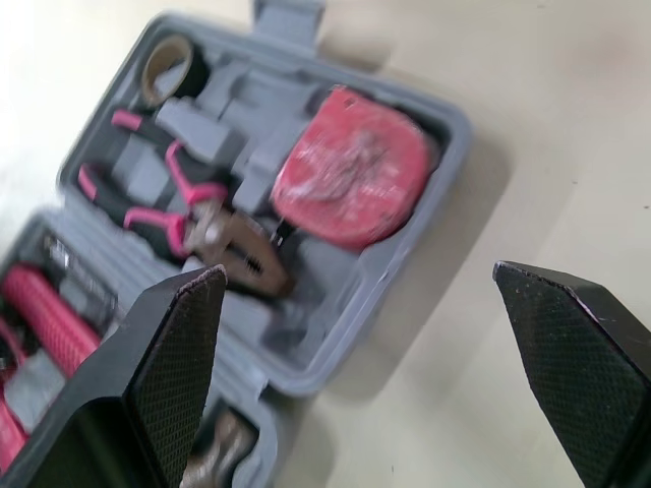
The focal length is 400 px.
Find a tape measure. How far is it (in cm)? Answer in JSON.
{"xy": [351, 167], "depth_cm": 14.3}
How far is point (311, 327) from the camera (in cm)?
15.0
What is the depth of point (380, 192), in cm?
13.6
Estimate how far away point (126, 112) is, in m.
0.22
